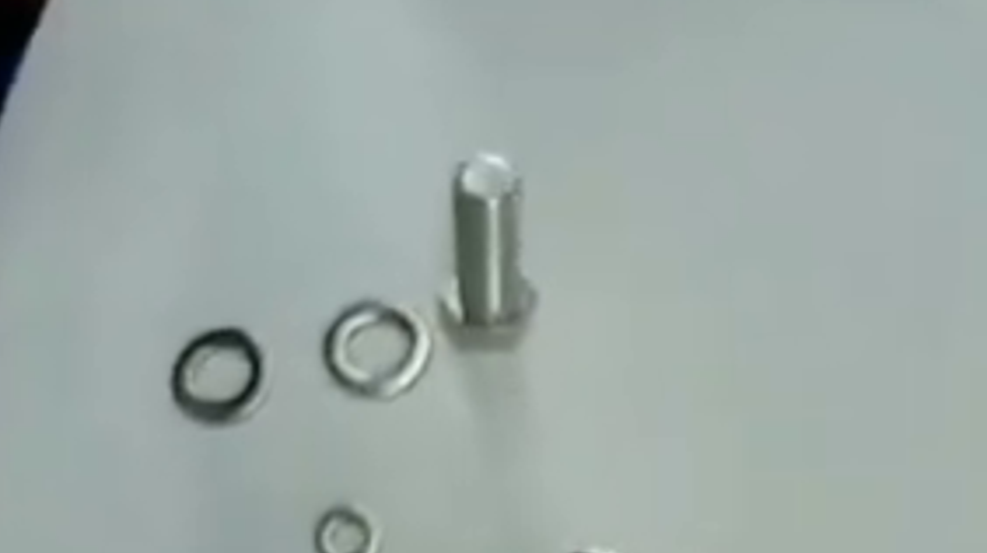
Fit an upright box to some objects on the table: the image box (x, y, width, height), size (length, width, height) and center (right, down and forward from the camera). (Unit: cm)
silver metal bolt: [444, 154, 92, 189]; [2.1, 2.0, 6.7]; [-0.1, -0.3, 22.4] cm

